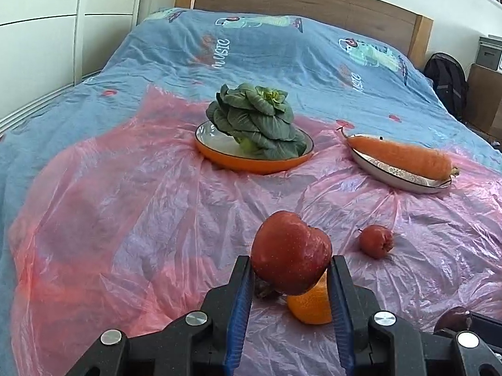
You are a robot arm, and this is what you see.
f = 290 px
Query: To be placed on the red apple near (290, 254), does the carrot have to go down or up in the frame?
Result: Down
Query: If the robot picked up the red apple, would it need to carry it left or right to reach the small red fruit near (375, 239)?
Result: Right
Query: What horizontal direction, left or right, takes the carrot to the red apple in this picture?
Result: Left
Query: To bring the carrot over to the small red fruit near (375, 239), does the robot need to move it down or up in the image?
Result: Down
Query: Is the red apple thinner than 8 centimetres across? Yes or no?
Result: Yes
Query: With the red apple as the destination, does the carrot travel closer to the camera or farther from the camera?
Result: Closer
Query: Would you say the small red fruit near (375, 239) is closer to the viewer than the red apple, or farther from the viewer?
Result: Farther
